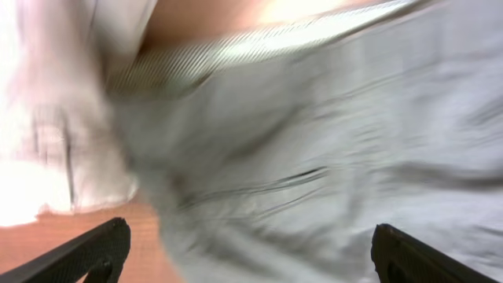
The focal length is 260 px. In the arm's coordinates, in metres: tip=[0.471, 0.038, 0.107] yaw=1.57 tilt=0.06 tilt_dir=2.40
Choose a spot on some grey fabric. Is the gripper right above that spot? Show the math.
Grey fabric: at (331, 140)
Spot straight below the gripper: (245, 129)
Error right in the image: about 0.067 m
Error up in the image: about -0.009 m
Image right, in the arm's axes = (cos(yaw), sin(yaw)) = (cos(1.57), sin(1.57)) = (0.001, 1.000)
Image up, in the arm's axes = (-sin(yaw), cos(yaw)) = (-1.000, 0.001)
Move = error right * image right + error up * image up = 0.067 * (0.001, 1.000) + (-0.009) * (-1.000, 0.001) = (0.009, 0.067) m
New position = tip + move = (0.471, 0.038) + (0.009, 0.067) = (0.480, 0.105) m
Length of the move = sqrt(0.009^2 + 0.067^2) = 0.068 m
Lined up (within 0.02 m)? 0.068 >= 0.02, so no
